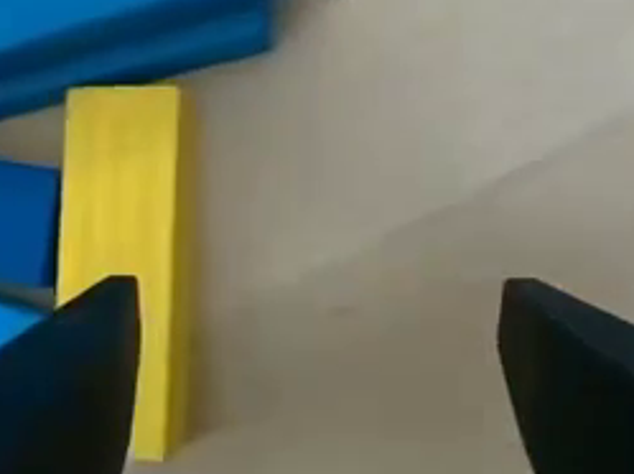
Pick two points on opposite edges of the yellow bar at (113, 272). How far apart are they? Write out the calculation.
Real size ~ 2.7 cm
Edges: (57, 272), (194, 272)
Size in pixels = 194 - 57 = 137 px
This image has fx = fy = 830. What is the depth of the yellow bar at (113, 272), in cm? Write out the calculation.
Depth = focal length * real size / size in pixels = 830 * 2.7 / 137 = 16.4 cm
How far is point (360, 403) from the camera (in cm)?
16.2
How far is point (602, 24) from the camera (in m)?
0.157
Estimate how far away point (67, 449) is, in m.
0.072
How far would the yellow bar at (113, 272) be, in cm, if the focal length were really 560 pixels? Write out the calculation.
Depth = focal length * real size / size in pixels = 560 * 2.7 / 137 = 11.0 cm
